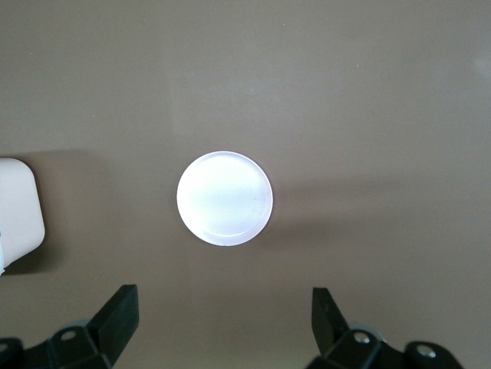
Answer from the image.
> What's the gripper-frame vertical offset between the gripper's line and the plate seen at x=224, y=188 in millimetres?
6 mm up in the wrist view.
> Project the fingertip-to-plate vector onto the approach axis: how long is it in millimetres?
Still 419 mm.
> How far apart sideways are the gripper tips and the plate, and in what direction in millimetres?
Estimate: 30 mm to the left.
